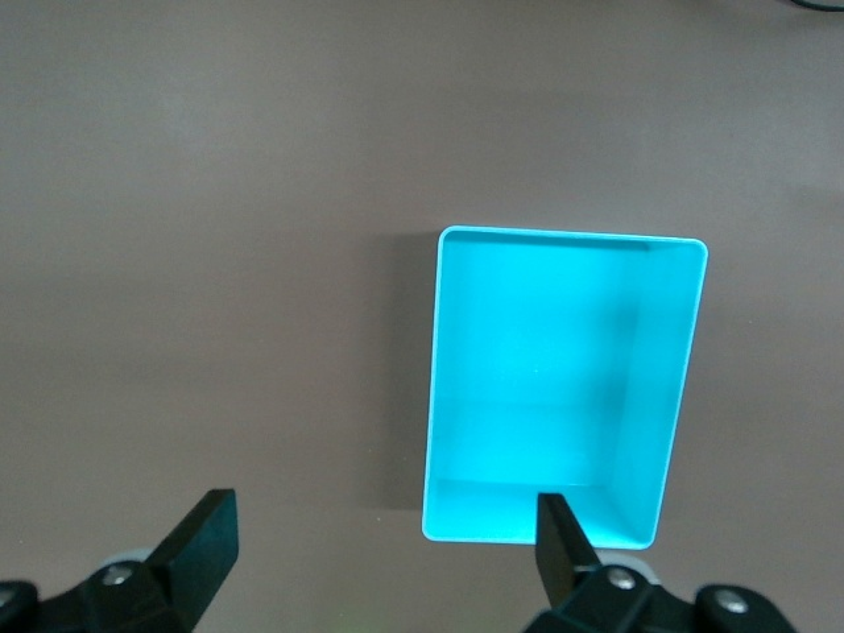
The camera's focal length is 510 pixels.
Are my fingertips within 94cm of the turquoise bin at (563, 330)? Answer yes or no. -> yes
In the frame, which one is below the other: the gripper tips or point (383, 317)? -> the gripper tips
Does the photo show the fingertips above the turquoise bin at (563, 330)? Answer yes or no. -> no
